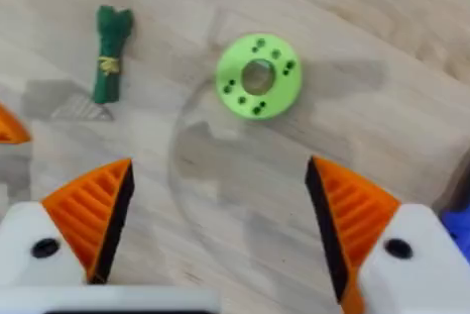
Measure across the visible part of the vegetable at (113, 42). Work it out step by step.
Actual size: about 9.6 cm
Edge pixels: (110, 102), (115, 9)
Apparent size = sqrt((115 - 110)^2 + (102 - 9)^2) = 93 px
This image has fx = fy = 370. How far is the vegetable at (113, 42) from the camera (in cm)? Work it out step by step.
Distance = focal length * actual size / apparent size = 370 * 9.6 / 93 = 38.2 cm
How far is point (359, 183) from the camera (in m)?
0.171
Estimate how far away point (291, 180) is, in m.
0.419
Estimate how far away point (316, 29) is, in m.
0.391
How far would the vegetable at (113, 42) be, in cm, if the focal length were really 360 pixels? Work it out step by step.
Distance = focal length * actual size / apparent size = 360 * 9.6 / 93 = 37.2 cm
